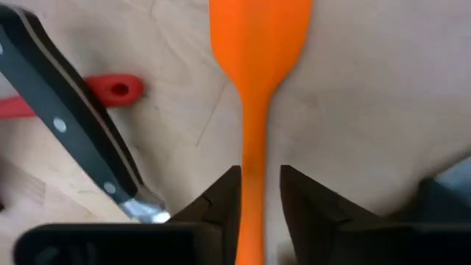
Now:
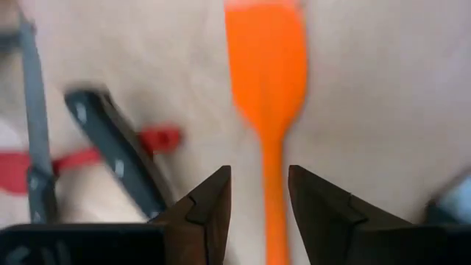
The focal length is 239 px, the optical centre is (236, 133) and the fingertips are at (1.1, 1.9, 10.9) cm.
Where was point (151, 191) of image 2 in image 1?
[110, 160]
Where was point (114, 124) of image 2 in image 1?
[50, 62]
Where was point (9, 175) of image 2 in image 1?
out of view
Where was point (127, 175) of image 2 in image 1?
[72, 138]
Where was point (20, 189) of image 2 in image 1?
out of view
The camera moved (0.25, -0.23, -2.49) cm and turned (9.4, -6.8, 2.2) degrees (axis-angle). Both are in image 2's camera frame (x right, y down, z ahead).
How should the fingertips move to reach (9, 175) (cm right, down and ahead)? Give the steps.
In image 1: out of view, so can't triangulate
Depth by eye ≈ 20.3 cm
Right of the camera ≈ -19.6 cm
Down from the camera ≈ 3.6 cm
Offset = (right, down, depth) − fingertips = (-19.6, 3.6, 20.3) − (1.1, 1.9, 10.9) = (-20.7, 1.7, 9.4) cm
Is that point where the fingertips would close? no
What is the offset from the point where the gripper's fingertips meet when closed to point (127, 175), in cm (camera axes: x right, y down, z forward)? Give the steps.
In image 1: (72, 138)
Lens distortion: small
Without the rotation = (72, 138) rotated by (-9.4, 6.8, -2.2) degrees = (109, 182)
Parallax in x = 109 − 127 = -18 px
Pixels from centre = 109 − 236 = -127 px
Depth = (focal length × move right − pixels from centre × move ahead) ÷ parallax = (239 × 0.25 − (-127) × (-2.49)) ÷ (-18) = (59.75 − 316.23) ÷ (-18) = -256.48 ÷ (-18) = 14.2 cm
Right of the camera = (x − centre x) × depth ÷ focal length = (127 − 236) × 14.2 ÷ 239 = -6.5 cm
Down from the camera = (y − centre y) × depth ÷ focal length = (175 − 133) × 14.2 ÷ 239 = 2.5 cm
Offset = (right, down, depth) − fingertips = (-6.5, 2.5, 14.2) − (1.1, 1.9, 10.9) = (-7.6, 0.6, 3.3) cm
Is that point where the fingertips would close? no
